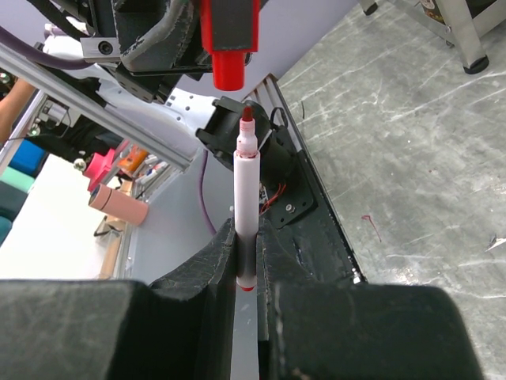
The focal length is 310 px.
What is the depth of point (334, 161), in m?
0.435
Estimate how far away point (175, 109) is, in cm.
41.9
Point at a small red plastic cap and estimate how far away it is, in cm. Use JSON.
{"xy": [229, 63], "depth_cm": 8.0}
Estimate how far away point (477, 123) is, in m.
0.316
